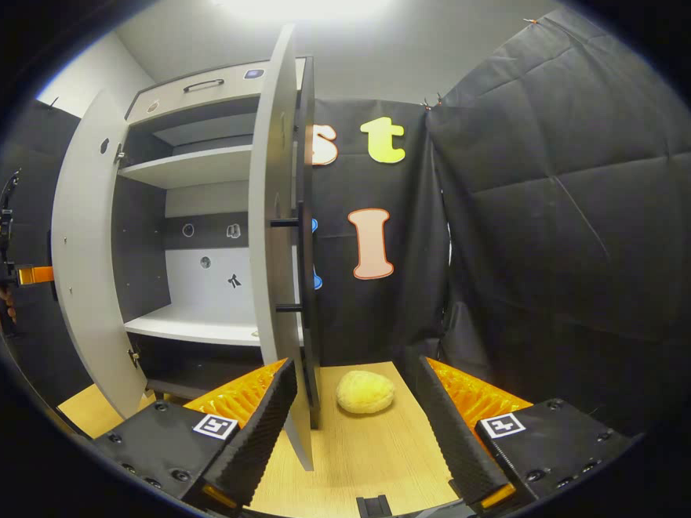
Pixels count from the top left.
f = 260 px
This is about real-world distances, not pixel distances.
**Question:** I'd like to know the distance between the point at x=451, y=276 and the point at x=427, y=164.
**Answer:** Roughly 56.3 centimetres.

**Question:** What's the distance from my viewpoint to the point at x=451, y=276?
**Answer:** Roughly 97.7 centimetres.

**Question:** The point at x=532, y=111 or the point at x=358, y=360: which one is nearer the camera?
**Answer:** The point at x=532, y=111.

